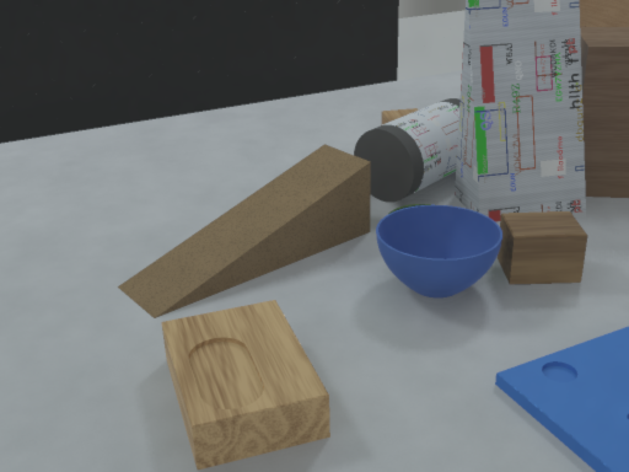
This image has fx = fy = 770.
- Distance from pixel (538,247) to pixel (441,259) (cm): 8.4
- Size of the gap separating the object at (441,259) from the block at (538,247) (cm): 0.9
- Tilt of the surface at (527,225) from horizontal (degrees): 0
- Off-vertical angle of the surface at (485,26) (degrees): 18
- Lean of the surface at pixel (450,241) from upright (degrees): 33
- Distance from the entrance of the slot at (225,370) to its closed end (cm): 0.3
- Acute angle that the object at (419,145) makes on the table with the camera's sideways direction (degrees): 47
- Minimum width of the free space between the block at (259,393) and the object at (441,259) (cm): 8.4
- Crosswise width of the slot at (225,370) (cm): 3.4
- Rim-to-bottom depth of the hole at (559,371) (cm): 0.3
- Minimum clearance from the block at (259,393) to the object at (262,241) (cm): 5.1
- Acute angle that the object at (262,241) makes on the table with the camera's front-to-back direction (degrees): 52
